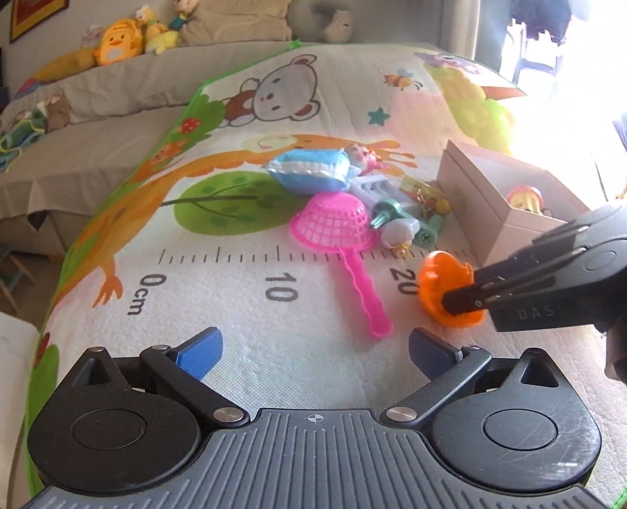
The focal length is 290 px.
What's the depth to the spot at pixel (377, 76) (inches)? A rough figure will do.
21

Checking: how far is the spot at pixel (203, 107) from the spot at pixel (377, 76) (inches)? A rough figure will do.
18

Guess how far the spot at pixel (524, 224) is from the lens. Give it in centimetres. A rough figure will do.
21

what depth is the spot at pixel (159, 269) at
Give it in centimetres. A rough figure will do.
22

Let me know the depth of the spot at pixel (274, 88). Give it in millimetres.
633

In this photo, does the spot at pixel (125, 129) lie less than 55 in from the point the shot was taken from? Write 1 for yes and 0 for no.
1

